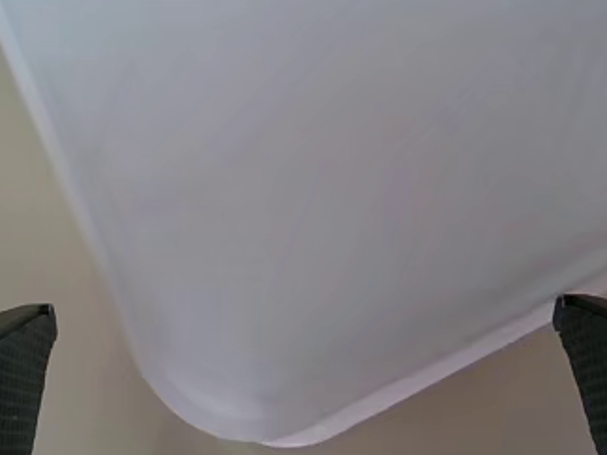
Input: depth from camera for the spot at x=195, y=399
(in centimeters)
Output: 10 cm
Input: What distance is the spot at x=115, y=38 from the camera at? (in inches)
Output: 5 in
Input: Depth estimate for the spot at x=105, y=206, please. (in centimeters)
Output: 11 cm
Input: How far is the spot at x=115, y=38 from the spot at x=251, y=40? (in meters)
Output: 0.02 m
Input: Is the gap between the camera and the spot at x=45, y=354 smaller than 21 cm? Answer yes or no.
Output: yes
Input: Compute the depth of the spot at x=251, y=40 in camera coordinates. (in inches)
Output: 5 in
